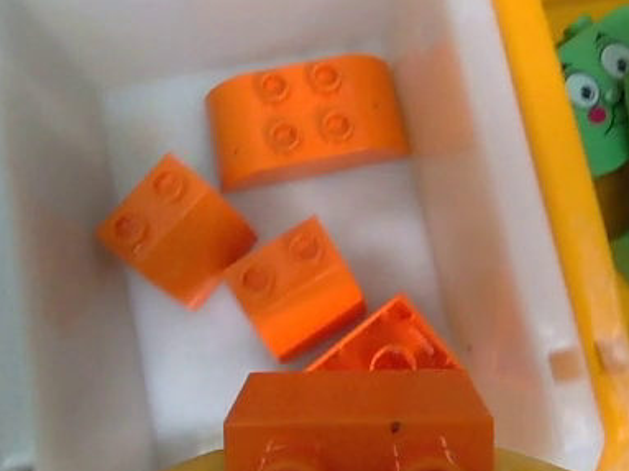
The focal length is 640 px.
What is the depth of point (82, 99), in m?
0.194
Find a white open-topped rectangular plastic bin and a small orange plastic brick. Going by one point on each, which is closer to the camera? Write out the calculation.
White open-topped rectangular plastic bin: at (96, 15), depth ≈ 17.1 cm
Small orange plastic brick: at (321, 115), depth ≈ 19.6 cm
Compare the depths: 17.1 < 19.6
Closer: white open-topped rectangular plastic bin
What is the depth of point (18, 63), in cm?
15.0
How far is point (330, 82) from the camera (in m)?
0.197
